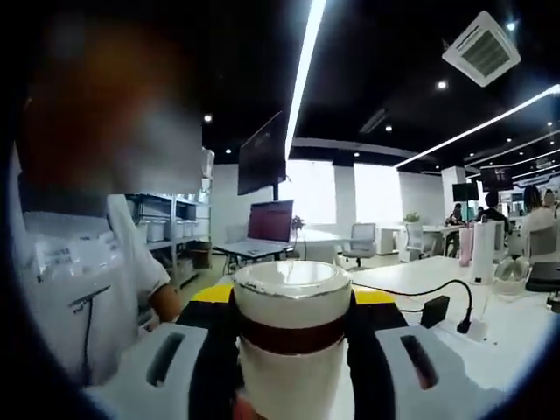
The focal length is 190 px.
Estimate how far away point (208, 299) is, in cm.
8.2
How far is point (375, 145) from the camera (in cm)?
375.9
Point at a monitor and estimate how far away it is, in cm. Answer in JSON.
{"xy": [269, 218], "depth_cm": 101.5}
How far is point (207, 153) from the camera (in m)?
3.03
